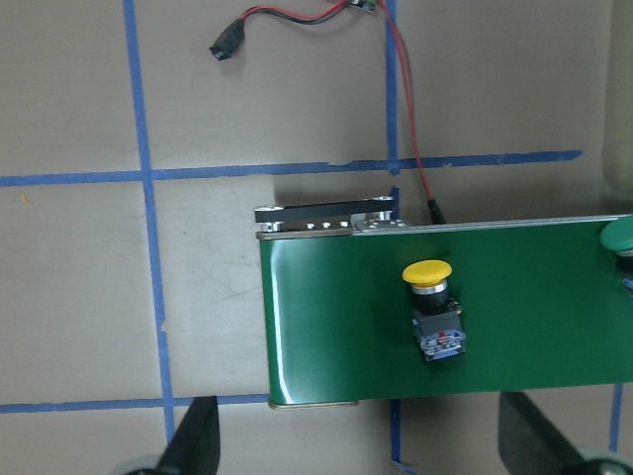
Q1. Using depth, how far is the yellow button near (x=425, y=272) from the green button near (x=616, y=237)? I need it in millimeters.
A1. around 166 millimeters

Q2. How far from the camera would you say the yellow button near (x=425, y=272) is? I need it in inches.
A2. around 14.8 inches

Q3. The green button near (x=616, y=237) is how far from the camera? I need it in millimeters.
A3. around 385 millimeters

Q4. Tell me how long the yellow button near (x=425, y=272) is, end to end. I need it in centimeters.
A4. around 3.8 centimeters

